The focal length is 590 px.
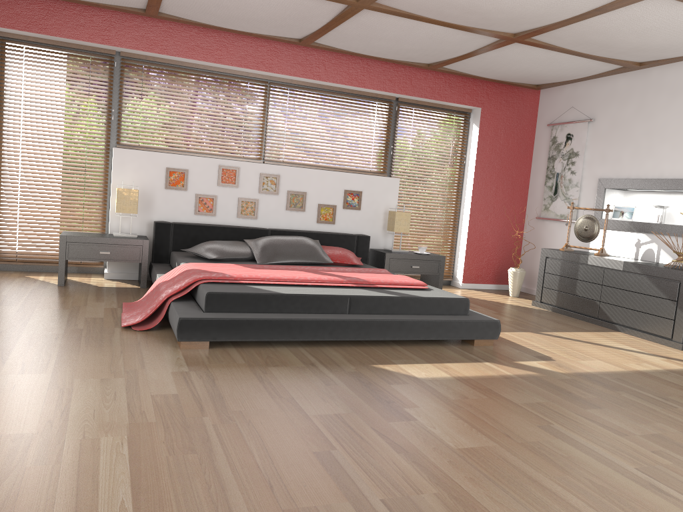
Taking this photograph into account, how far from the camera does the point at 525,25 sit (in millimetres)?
4494

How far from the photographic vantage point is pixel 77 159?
553cm

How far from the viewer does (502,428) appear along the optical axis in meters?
2.57

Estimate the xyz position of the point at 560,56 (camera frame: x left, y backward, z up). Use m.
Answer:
(-1.95, -5.27, 1.78)

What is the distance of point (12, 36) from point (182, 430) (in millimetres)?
4497

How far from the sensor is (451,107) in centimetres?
682

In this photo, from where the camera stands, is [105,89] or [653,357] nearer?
[653,357]

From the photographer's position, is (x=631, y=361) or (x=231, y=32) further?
(x=231, y=32)

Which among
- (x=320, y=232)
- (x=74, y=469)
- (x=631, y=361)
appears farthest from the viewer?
(x=320, y=232)

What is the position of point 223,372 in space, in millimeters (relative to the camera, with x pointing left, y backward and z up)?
(600, -2999, -590)

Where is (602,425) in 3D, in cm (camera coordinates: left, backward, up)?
(-120, -272, -78)

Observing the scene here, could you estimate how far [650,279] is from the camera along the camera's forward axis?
486 cm

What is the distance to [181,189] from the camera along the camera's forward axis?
5.58m

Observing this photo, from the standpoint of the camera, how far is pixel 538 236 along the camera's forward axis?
696 cm

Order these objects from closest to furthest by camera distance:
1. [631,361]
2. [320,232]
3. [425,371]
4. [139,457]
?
[139,457] → [425,371] → [631,361] → [320,232]

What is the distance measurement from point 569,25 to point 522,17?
448mm

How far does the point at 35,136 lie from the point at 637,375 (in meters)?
5.23

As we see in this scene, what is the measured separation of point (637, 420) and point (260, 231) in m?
3.77

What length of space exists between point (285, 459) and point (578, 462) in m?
1.13

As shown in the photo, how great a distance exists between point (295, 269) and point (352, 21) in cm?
207

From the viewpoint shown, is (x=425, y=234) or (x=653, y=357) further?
(x=425, y=234)

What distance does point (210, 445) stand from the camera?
2.14 m

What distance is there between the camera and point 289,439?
225 cm
